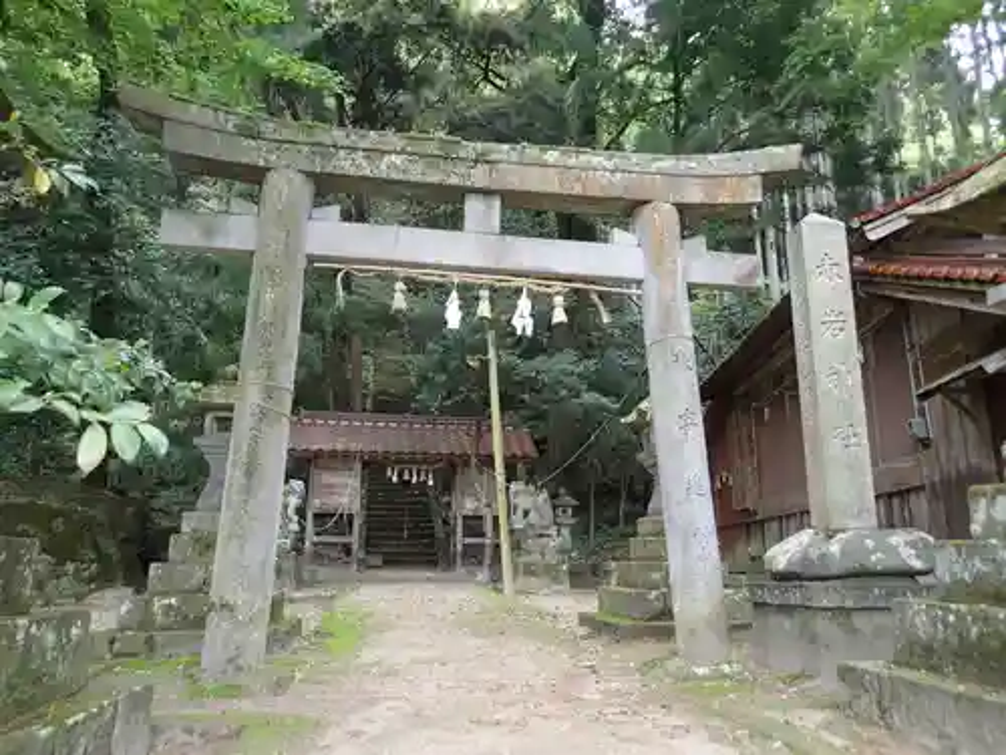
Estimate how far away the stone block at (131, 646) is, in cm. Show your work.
Endpoints: (111, 644), (151, 645)
Real size ≈ 37.8 cm
Size in pixels = √((151 - 111)² + (645 - 644)²) = 40 px
Focal length ≈ 720 px
Depth = focal length · real size / size in pixels = 720 · 37.8 / 40 = 680.4 cm
